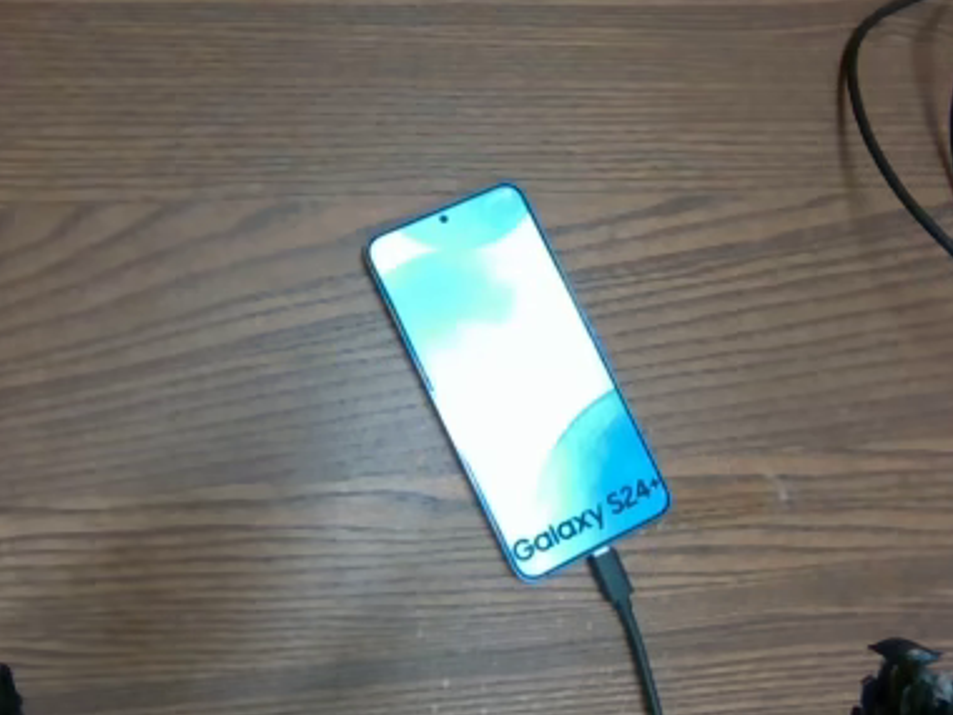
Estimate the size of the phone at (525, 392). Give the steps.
True size ≈ 15.6 cm
Edges: (439, 211), (598, 547)
Apparent size = √((598 − 439)² + (547 − 211)²) = 372 px
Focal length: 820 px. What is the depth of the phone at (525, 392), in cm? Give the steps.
Distance = focal length × true size ÷ apparent size = 820 × 15.6 ÷ 372 = 34.4 cm
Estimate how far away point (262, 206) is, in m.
0.345
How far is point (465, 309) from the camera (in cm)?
34.2
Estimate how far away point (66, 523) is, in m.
0.318
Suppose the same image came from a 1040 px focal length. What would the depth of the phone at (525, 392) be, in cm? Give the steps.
Distance = focal length × true size ÷ apparent size = 1040 × 15.6 ÷ 372 = 43.6 cm
